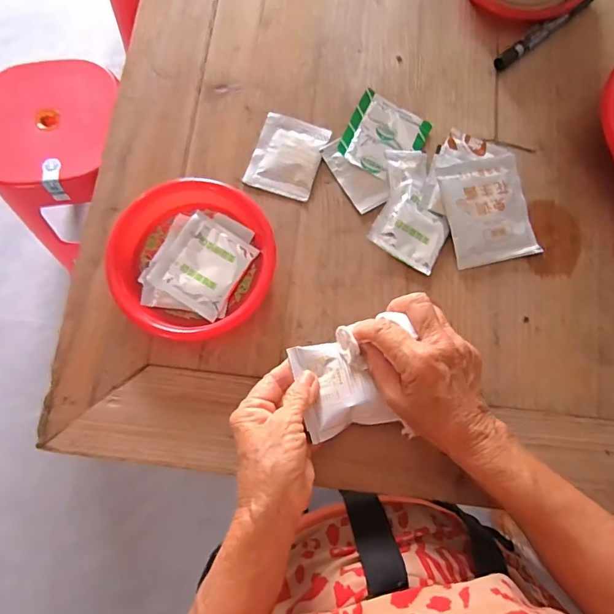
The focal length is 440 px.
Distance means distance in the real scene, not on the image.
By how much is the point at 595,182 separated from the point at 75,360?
508 millimetres

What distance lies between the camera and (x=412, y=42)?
18.01 inches

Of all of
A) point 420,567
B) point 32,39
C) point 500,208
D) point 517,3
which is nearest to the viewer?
point 420,567

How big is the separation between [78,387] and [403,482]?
0.944 feet

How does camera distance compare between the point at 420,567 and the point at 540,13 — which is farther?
the point at 540,13

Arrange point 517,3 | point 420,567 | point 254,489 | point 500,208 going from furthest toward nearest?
point 517,3 → point 500,208 → point 420,567 → point 254,489

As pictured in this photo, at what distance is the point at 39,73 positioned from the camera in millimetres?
863

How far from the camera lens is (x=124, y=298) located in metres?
0.39

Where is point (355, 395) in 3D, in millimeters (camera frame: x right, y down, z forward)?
(39, 72, 361)

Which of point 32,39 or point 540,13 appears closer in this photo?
point 540,13

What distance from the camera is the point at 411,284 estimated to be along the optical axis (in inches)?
15.87

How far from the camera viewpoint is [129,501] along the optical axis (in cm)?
115.0

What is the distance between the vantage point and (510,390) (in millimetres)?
383

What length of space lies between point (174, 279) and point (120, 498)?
3.280 ft

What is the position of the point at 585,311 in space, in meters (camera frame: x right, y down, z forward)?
(0.248, 0.004, 0.396)

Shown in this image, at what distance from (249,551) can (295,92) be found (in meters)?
0.41

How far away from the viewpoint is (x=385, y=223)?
15.94 inches

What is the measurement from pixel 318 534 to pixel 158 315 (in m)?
0.23

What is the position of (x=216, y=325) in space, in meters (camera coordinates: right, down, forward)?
(-0.078, 0.016, 0.380)

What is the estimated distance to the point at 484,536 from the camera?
0.39m

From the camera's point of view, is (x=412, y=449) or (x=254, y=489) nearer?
(x=254, y=489)

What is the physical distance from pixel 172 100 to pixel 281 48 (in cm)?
12.4

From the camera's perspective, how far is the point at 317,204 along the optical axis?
42.0 centimetres
